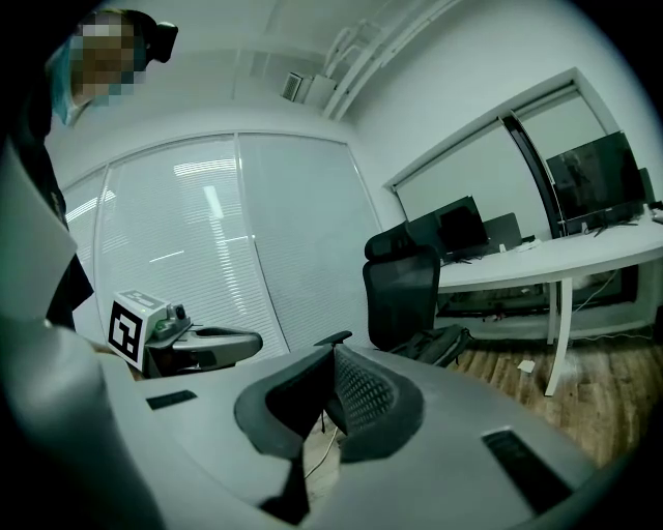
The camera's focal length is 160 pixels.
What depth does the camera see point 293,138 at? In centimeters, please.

About 130.1 cm.

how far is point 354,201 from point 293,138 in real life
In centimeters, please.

About 91.4 cm.

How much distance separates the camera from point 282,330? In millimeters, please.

About 977 mm.

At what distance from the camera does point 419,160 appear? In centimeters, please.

About 131.7 cm.

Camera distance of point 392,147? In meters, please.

About 1.462 m.

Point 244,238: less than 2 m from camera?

Yes.

